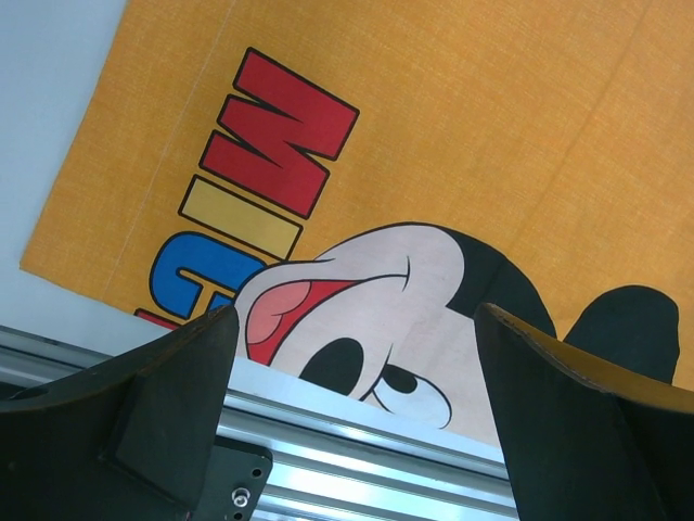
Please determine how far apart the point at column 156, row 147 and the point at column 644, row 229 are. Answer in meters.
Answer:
0.350 meters
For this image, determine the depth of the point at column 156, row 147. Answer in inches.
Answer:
9.7 inches
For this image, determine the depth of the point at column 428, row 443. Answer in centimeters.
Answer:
34.4 centimeters
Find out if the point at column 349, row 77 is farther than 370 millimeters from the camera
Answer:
No
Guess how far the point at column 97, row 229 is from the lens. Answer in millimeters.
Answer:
254 millimeters
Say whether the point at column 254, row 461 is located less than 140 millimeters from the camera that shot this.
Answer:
No
